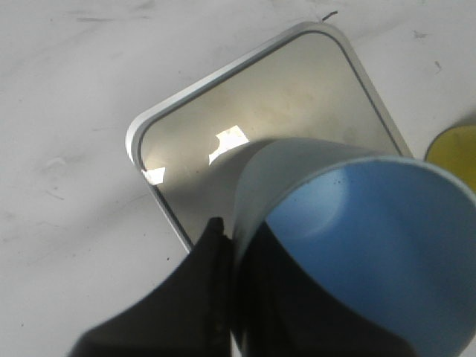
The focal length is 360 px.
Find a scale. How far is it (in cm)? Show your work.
Location: (301, 85)
Opposite edges: (157, 200), (370, 81)
Size in the image = √((370 − 157)² + (200 − 81)²) = 244 px
Actual size ≈ 14.1 cm
Depth = focal length × actual size / size in the image = 360 × 14.1 / 244 = 20.8 cm
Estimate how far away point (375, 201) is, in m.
0.170
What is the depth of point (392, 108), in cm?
25.8
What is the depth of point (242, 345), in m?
0.098
